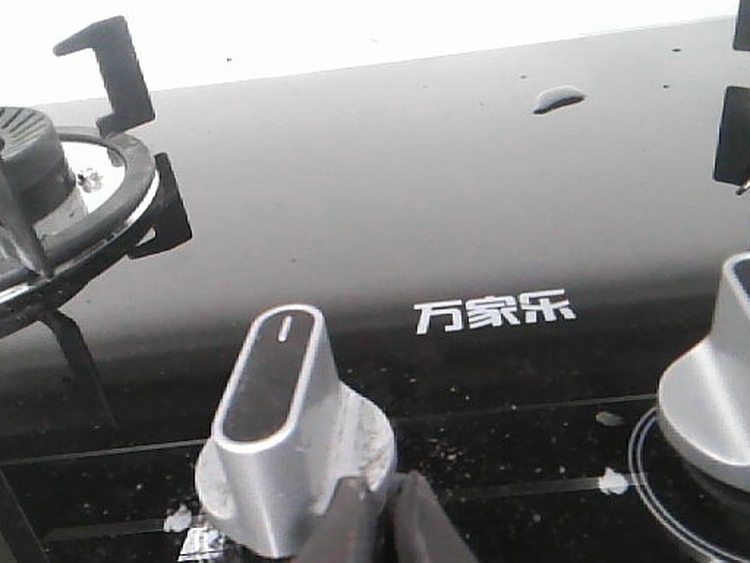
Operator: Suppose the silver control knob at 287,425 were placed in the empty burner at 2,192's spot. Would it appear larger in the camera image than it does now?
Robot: no
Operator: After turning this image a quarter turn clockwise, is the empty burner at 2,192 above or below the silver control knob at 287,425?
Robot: above
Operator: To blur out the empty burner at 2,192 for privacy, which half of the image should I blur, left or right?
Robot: left
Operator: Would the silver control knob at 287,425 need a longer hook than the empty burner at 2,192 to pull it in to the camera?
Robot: no
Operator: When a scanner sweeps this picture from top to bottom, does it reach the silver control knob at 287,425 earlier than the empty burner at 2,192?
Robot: no
